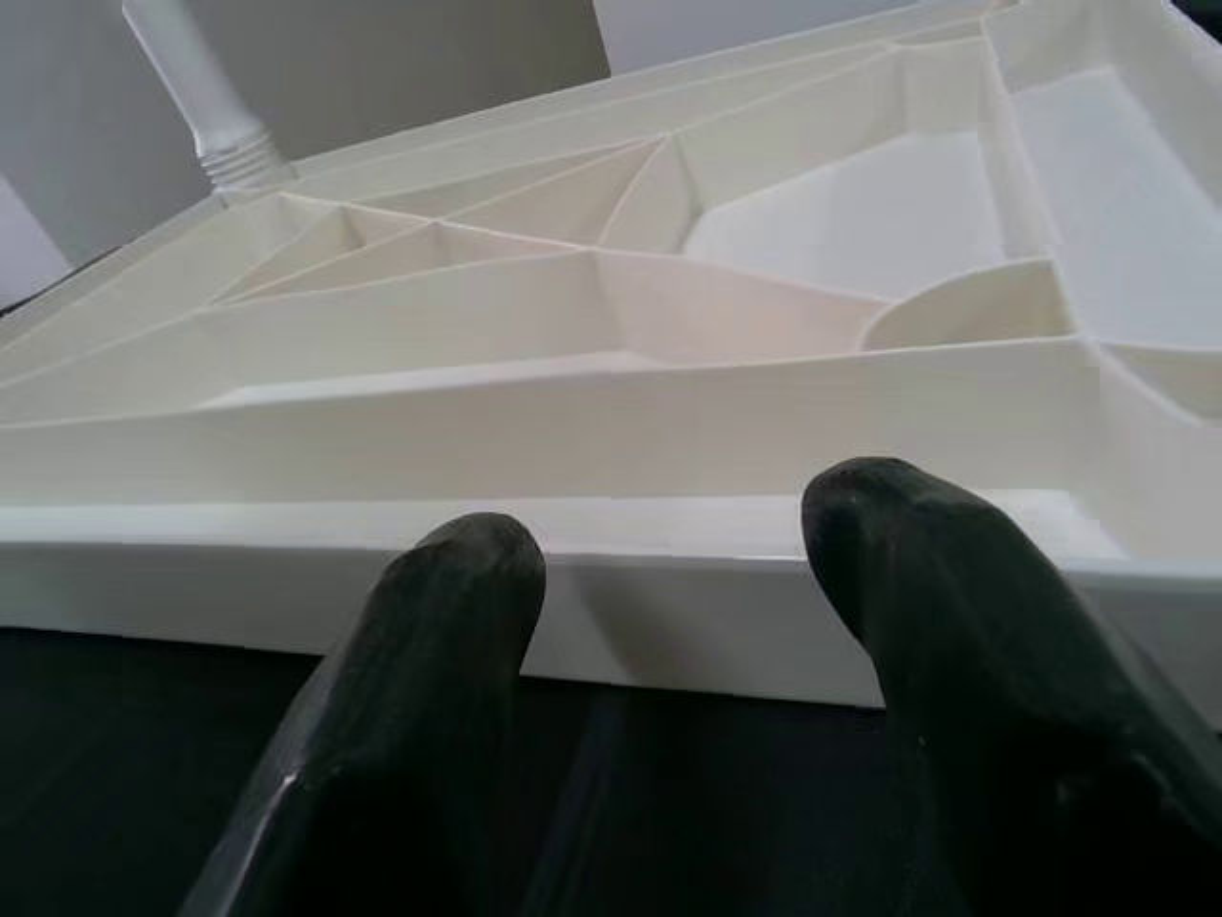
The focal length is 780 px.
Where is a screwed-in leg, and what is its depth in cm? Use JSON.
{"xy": [405, 753], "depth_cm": 6.0}
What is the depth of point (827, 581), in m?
0.093
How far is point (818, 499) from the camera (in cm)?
9.3
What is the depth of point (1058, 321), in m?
0.116
